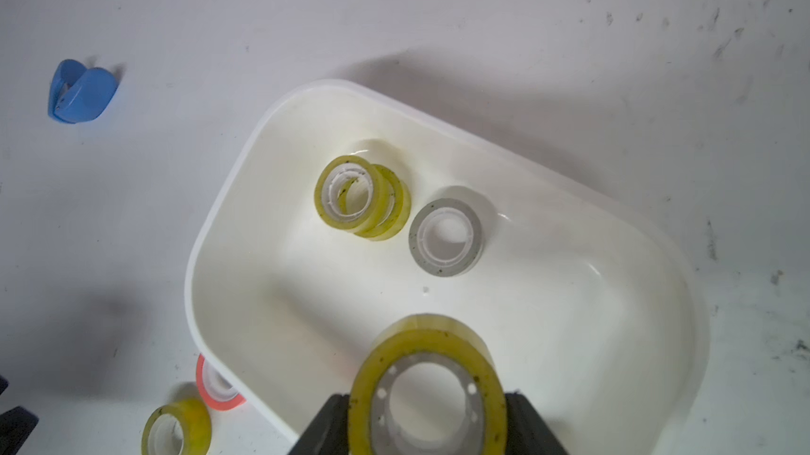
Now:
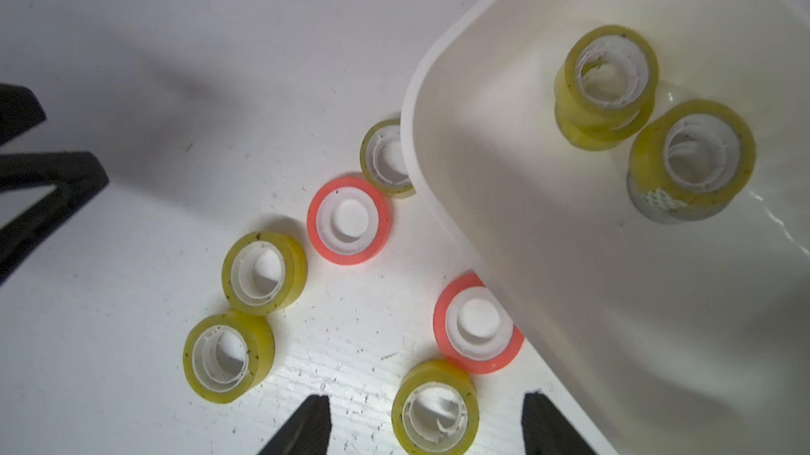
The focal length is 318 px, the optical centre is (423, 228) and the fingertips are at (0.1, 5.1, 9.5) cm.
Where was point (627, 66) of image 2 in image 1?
[362, 177]
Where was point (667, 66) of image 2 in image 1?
[410, 154]
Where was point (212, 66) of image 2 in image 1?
[122, 284]
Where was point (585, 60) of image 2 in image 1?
[331, 189]
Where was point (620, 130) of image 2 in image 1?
[386, 222]
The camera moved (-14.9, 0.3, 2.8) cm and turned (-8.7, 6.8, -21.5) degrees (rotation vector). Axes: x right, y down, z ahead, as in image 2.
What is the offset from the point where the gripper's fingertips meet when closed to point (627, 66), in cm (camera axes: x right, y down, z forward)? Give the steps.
In image 1: (362, 177)
Lens distortion: small
Without the rotation = (362, 177) rotated by (8.7, -6.8, 21.5) degrees = (353, 97)
Parallax in x = 353 - 627 = -274 px
Pixels from centre = 353 - 423 = -70 px
Depth = (focal length * move right - pixels from centre * move ahead) / parallax = (318 * (-14.9) - (-70) * 2.8) / (-274) = (-4738.2 - (-196)) / (-274) = -4542.2 / (-274) = 16.6 cm
Right of the camera: about 10.6 cm
Down from the camera: about -7.9 cm
Offset = (right, down, depth) - fingertips = (10.6, -7.9, 16.6) - (0.1, 5.1, 9.5) = (10.5, -13.0, 7.1) cm
Would closing now pinch that exact spot? no
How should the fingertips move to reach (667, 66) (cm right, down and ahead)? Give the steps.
In image 1: (410, 154)
Lens distortion: small
Without the rotation = (410, 154) rotated by (8.7, -6.8, 21.5) degrees = (410, 94)
Parallax in x = 410 - 667 = -257 px
Pixels from centre = 410 - 423 = -13 px
Depth = (focal length * move right - pixels from centre * move ahead) / parallax = (318 * (-14.9) - (-13) * 2.8) / (-257) = (-4738.2 - (-36.4)) / (-257) = -4701.8 / (-257) = 18.3 cm
Right of the camera: about 14.1 cm
Down from the camera: about -8.7 cm
Offset = (right, down, depth) - fingertips = (14.1, -8.7, 18.3) - (0.1, 5.1, 9.5) = (14.0, -13.8, 8.8) cm
Would closing now pinch that exact spot? no
